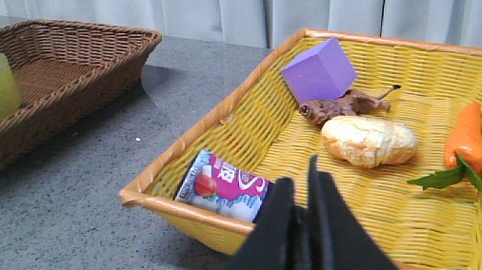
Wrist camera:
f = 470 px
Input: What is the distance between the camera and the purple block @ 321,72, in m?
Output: Roughly 0.539 m from the viewpoint.
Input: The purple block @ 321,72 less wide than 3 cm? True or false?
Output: false
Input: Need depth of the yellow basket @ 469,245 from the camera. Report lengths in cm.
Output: Depth: 38.4 cm.
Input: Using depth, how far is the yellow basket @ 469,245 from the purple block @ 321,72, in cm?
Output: My estimate is 23.9 cm.
